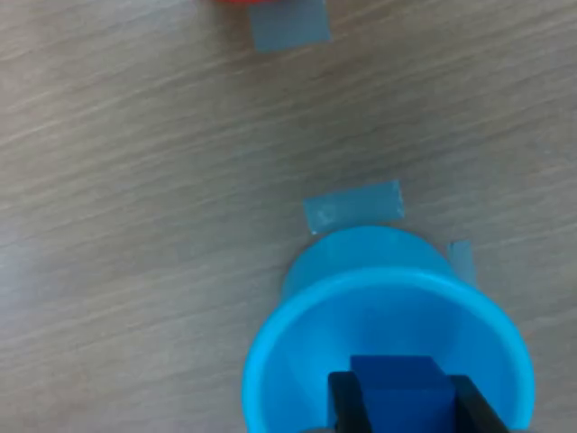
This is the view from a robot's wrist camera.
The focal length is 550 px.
Q: camera to point (x=474, y=42) longer than camera to point (x=522, y=379)? Answer yes or no.
A: yes
Q: camera to point (x=246, y=379) longer than camera to point (x=256, y=25)? Answer yes or no.
A: no
Q: Depth estimate for point (x=142, y=170), please.
A: 25.0 centimeters
Q: i need the depth for point (x=95, y=83)
A: 23.9 centimeters
Q: From this vantage point, how far off is point (x=40, y=236)?
A: 26.3 centimeters
